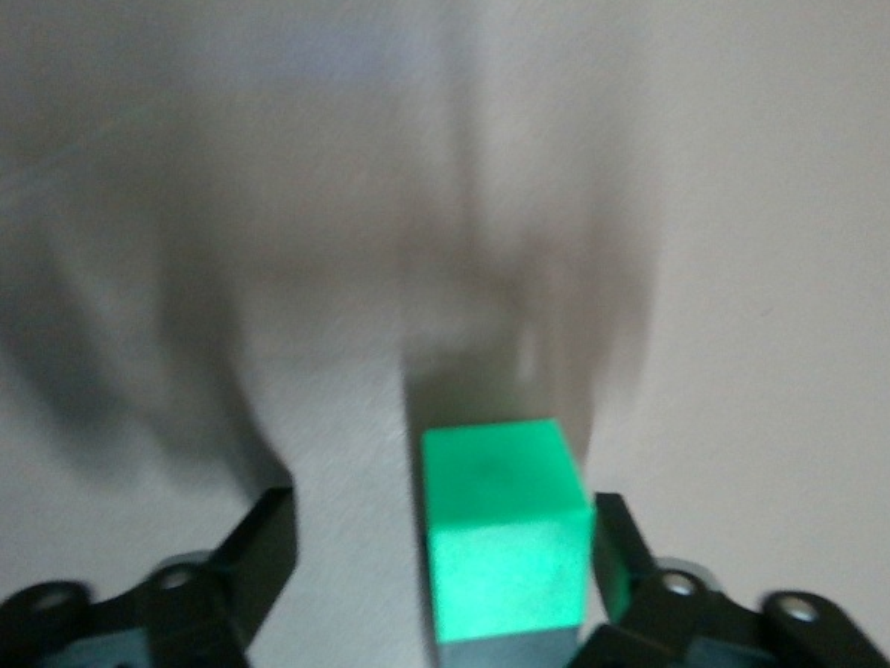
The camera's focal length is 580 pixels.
**Question:** If I wanted my jaws lined up with the small bright green cube at (501,527), how far would I slide sideways? Measure in inches.
**Answer:** 0.6 right

**Question:** image from the wrist: is it up or down to get on the small bright green cube at (501,527)
**Answer:** up

**Question:** Range to the small bright green cube at (501,527)? Measure in inches.
**Answer:** 4.7

